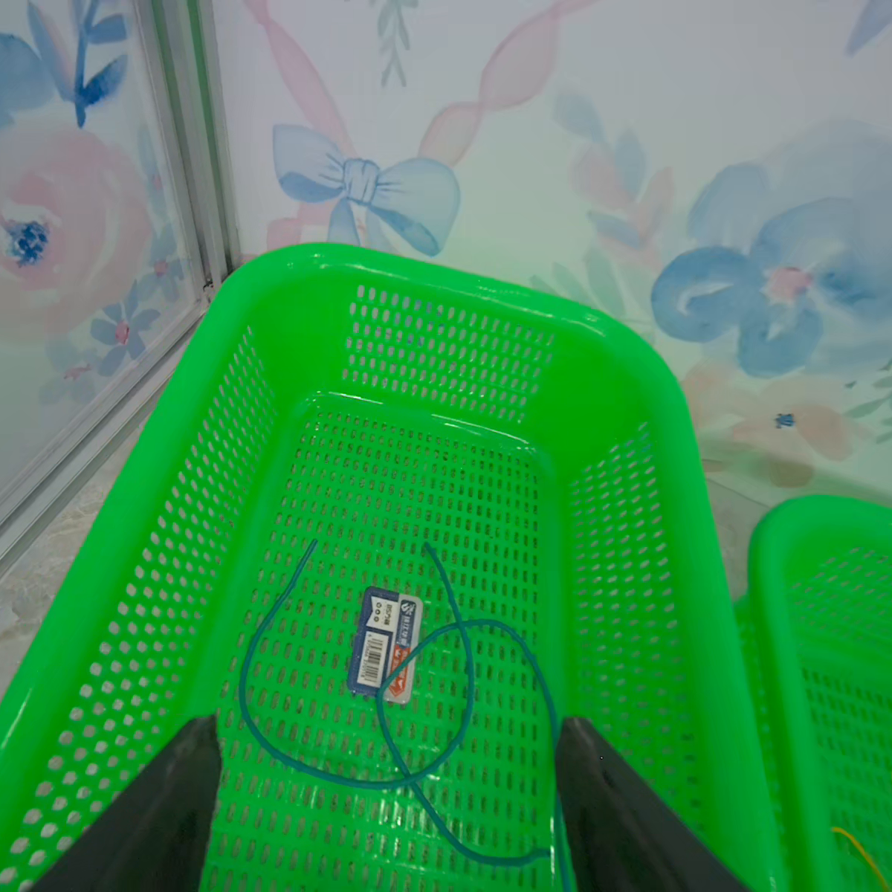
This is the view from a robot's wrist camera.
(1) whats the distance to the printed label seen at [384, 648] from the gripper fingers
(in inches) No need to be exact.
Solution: Around 7 inches to the printed label seen at [384, 648].
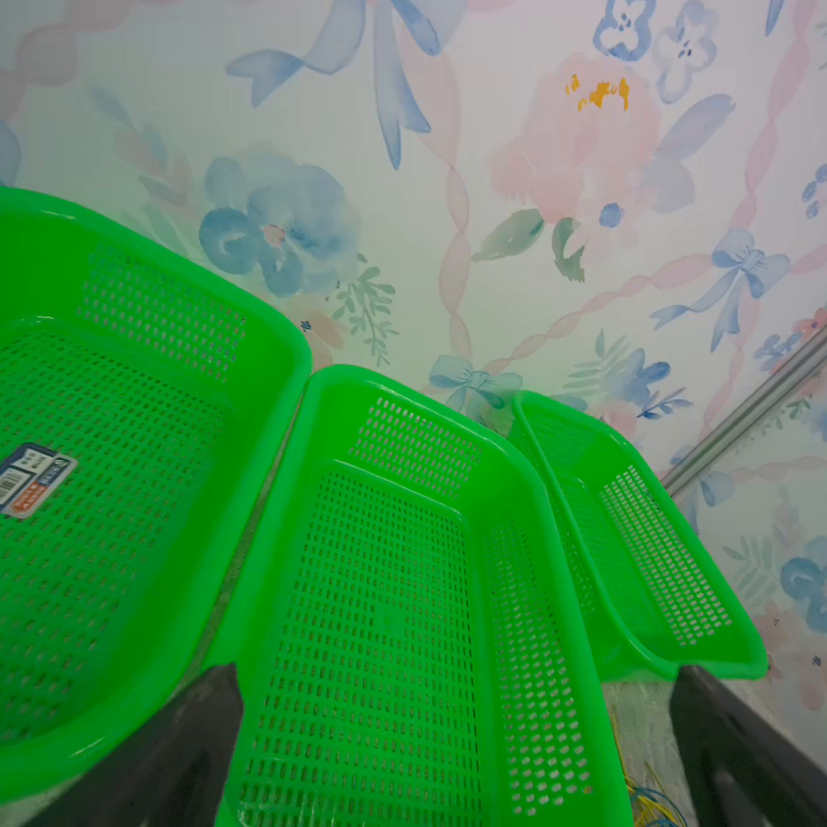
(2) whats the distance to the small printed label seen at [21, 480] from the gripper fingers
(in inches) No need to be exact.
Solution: Around 14 inches to the small printed label seen at [21, 480].
